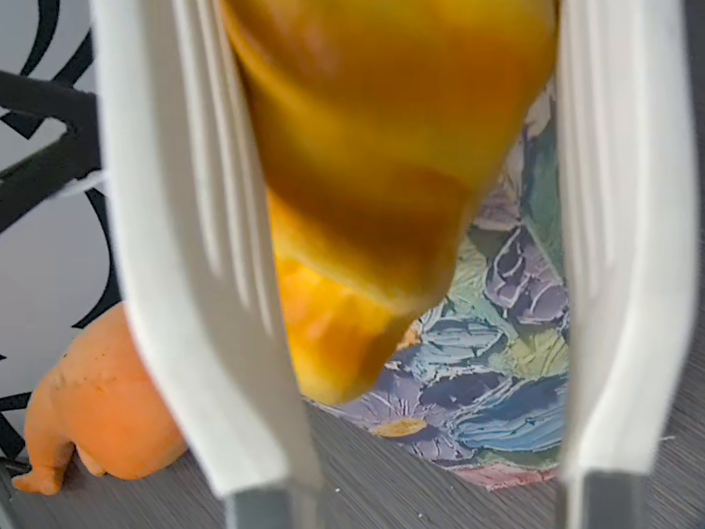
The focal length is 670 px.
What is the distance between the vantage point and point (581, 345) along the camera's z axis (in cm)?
6.8

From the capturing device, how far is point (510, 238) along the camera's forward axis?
194 mm

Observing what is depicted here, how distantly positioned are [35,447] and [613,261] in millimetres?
618

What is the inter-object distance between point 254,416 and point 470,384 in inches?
8.26

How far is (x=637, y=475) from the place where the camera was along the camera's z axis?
5.7 centimetres

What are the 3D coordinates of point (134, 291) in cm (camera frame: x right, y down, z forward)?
(-1.9, 0.3, 6.7)

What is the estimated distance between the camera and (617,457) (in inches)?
2.26

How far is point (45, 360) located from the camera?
27.43 inches

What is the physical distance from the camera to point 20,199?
252 millimetres

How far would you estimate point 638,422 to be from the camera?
0.058m

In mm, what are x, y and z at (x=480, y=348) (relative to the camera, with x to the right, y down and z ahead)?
(48, 30, 244)

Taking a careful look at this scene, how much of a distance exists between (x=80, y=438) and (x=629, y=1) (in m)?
0.514

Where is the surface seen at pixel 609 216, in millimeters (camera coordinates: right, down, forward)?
(26, -4, 67)

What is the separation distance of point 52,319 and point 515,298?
1.870 ft

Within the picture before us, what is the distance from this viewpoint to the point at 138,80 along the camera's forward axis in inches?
2.88

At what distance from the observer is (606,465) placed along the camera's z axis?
0.057 m

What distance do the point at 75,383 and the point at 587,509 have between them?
49.4 centimetres

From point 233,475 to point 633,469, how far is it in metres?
0.037
